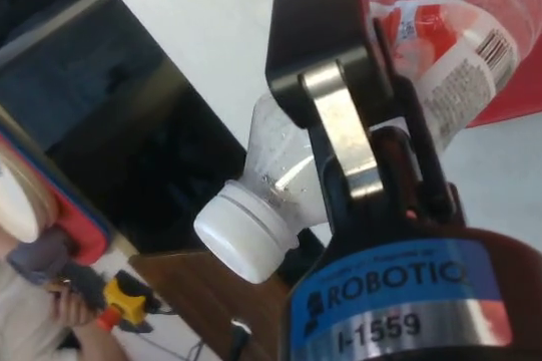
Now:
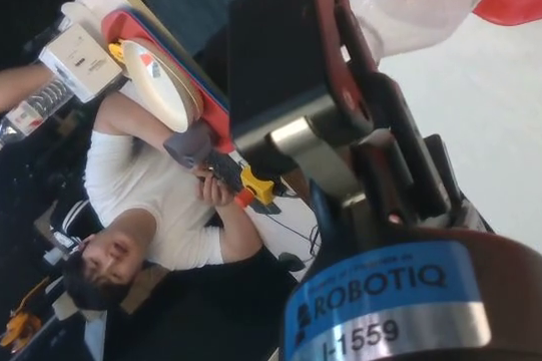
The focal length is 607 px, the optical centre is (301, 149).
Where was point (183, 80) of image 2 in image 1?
[33, 181]
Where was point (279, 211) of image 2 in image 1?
[151, 329]
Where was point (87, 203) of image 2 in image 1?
out of view
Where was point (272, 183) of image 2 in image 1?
[143, 298]
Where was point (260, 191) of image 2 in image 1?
[129, 308]
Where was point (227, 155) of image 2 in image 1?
[88, 267]
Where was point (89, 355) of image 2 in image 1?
out of view
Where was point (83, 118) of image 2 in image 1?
out of view
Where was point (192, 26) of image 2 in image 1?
[46, 116]
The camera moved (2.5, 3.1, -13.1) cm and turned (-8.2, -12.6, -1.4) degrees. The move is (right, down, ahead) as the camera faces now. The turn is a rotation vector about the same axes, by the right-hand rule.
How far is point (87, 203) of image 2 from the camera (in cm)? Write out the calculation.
Same point in image 1: out of view, so can't triangulate
Depth ≈ 207.2 cm
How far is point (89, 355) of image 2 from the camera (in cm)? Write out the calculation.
Same point in image 1: out of view, so can't triangulate
Depth ≈ 356.4 cm
